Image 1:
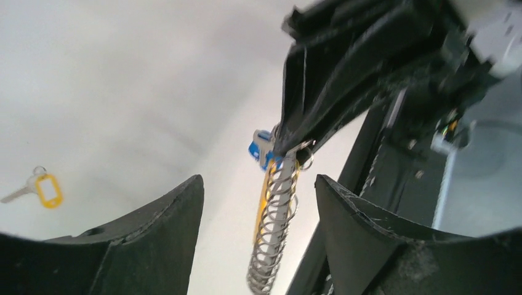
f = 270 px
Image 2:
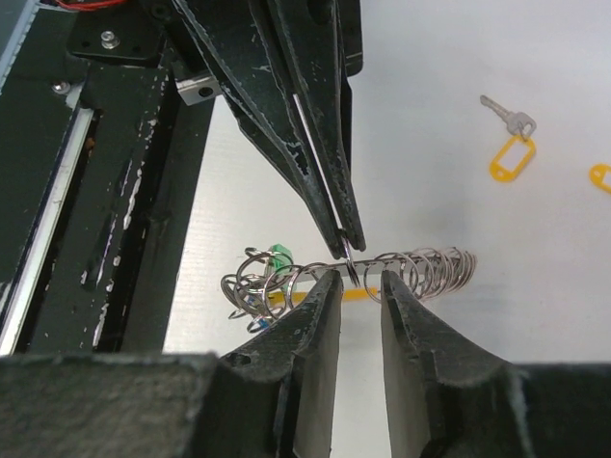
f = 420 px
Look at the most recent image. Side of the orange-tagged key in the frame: right.
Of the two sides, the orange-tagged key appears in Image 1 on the left.
